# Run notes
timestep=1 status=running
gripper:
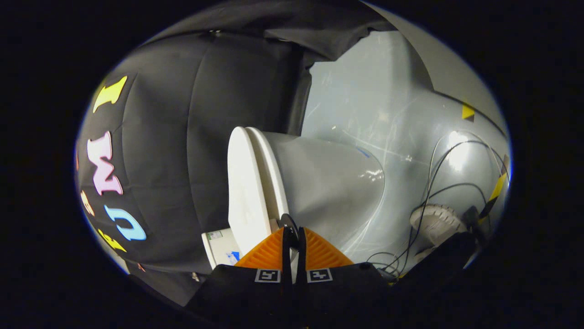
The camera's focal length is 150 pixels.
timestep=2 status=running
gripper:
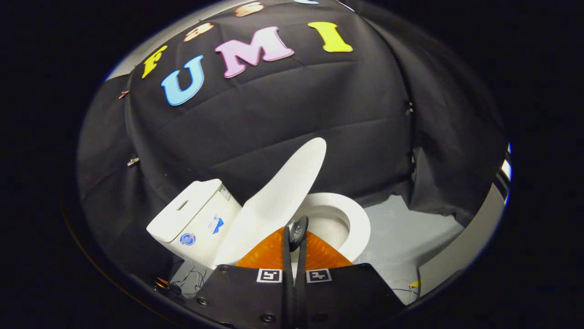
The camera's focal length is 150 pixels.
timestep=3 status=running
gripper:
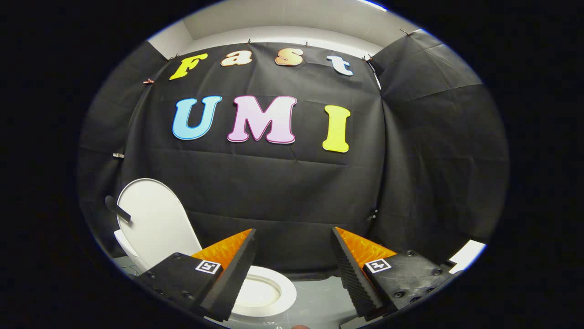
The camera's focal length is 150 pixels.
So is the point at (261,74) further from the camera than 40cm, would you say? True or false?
True.
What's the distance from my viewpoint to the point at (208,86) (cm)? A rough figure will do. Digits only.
68
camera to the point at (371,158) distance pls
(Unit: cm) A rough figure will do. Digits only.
80
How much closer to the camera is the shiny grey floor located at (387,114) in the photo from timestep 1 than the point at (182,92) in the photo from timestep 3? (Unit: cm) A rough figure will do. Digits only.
36
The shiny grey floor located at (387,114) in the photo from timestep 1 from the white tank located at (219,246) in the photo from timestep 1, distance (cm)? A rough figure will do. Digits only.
72
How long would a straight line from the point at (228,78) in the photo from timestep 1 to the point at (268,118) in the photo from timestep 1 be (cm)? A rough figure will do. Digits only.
31
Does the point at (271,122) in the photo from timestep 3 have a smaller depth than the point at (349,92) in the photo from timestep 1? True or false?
False.
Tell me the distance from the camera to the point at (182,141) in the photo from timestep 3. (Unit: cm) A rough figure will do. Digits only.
66
